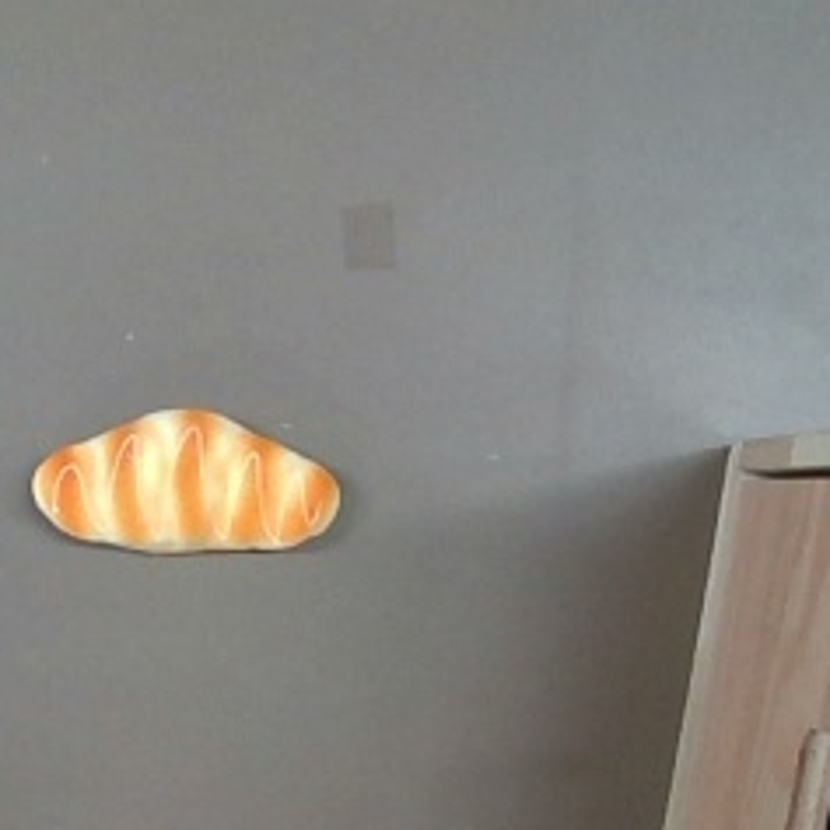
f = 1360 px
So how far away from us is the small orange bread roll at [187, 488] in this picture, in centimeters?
59.3 cm.
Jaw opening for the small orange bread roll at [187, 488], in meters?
0.062 m.
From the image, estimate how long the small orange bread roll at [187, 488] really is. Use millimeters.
135 mm.
